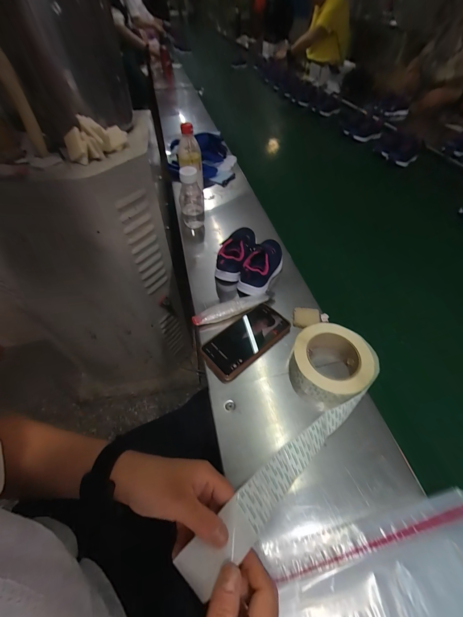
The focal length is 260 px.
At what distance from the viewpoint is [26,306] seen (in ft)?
2.281

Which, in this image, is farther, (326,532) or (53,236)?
(53,236)

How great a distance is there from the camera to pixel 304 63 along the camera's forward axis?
1.757 m

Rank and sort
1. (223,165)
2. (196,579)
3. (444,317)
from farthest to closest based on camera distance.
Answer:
(223,165) > (444,317) > (196,579)

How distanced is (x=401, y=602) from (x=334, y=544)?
7.4cm

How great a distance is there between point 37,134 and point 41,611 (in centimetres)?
71.1

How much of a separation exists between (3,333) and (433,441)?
1.637 m

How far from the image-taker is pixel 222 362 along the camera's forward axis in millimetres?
417

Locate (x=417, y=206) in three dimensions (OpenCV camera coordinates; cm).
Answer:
(63.9, -35.1, 87.8)

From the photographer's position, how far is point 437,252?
2.611 ft

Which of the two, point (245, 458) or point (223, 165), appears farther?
point (223, 165)

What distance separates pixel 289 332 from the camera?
0.472 m

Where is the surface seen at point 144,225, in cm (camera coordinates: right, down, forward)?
(-20.7, -19.9, 61.1)

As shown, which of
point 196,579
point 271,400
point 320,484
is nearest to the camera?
point 196,579

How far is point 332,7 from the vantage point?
1615 millimetres

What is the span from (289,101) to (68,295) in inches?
61.73

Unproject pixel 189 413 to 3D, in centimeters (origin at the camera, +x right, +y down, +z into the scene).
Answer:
(-7.5, 18.9, 46.2)

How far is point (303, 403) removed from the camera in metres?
0.399

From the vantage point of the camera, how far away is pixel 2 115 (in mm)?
554

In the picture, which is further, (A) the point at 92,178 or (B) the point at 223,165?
(B) the point at 223,165

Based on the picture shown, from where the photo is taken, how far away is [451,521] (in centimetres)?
29.9

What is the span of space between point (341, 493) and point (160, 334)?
2.339 ft

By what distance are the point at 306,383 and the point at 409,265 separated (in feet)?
2.350
